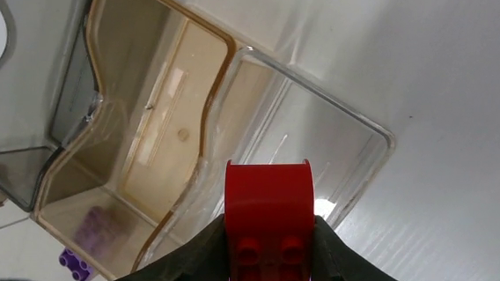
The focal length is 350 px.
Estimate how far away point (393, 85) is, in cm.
19.4
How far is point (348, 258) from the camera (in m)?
0.096
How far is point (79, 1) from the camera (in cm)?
24.3
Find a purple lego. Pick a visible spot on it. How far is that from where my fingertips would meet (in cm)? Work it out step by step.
Where the fingertips would meet: pixel (270, 224), depth ≈ 14.9 cm
Purple lego: pixel (66, 259), depth ≈ 27.6 cm
Forward = object depth - fingertip depth = 27.6 - 14.9 = 12.7 cm
Right of the fingertips ≈ -17.0 cm
Down from the fingertips ≈ 4.5 cm
Distance = sqrt(forward^2 + right^2 + down^2) = sqrt(12.7^2 + (-17.0)^2 + 4.5^2) = 21.7 cm
